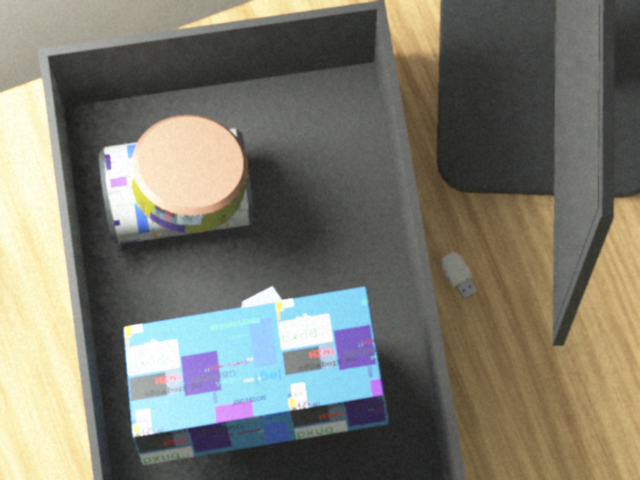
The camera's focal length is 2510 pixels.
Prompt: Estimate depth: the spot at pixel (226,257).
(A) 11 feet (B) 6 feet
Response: B

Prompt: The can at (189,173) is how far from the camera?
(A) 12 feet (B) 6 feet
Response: B

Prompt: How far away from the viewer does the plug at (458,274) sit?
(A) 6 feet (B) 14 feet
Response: A

